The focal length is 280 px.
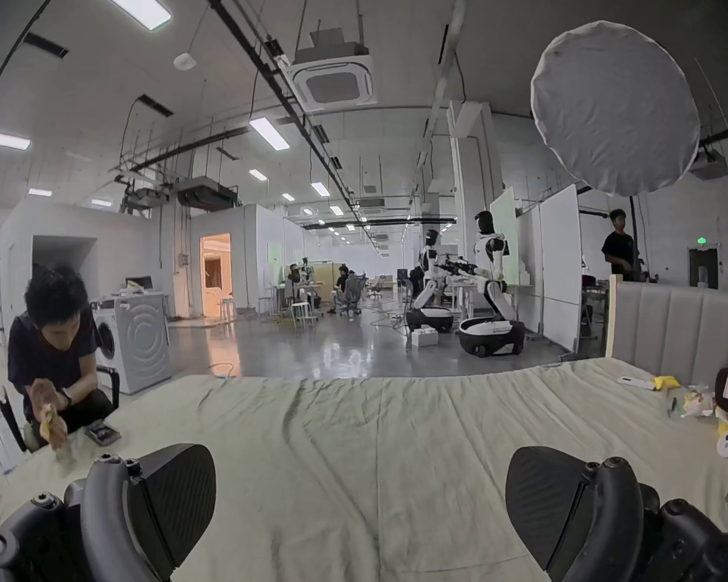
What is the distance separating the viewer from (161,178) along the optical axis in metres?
5.85

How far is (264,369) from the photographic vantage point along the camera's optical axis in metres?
2.79

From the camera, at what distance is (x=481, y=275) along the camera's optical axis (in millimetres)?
2675

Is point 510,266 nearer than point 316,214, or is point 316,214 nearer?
point 510,266

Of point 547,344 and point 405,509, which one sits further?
point 547,344

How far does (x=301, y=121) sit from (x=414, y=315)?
12.719 ft

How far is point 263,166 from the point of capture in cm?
711.0

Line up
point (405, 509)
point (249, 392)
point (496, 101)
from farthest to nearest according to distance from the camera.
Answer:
point (496, 101)
point (249, 392)
point (405, 509)

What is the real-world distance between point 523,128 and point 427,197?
333.4 centimetres

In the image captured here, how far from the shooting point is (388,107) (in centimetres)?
570.9

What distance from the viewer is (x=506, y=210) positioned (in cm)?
382.1

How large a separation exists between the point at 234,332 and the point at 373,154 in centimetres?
588.7

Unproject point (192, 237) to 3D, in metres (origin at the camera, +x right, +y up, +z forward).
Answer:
(-4.812, 1.578, 6.831)

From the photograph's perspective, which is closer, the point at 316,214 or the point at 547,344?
the point at 547,344

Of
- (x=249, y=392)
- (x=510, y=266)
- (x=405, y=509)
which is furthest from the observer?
(x=510, y=266)

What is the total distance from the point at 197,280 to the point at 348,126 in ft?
18.62

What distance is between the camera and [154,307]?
6.888 feet

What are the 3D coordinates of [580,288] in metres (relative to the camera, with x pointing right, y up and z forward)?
(2.131, 0.067, 2.227)

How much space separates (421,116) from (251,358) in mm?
6383

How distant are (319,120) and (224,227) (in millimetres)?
3714

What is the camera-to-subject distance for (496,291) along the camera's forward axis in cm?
280.3

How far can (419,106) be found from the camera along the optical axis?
5569 mm

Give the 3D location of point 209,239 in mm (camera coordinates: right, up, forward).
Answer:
(-4276, 1501, 6926)
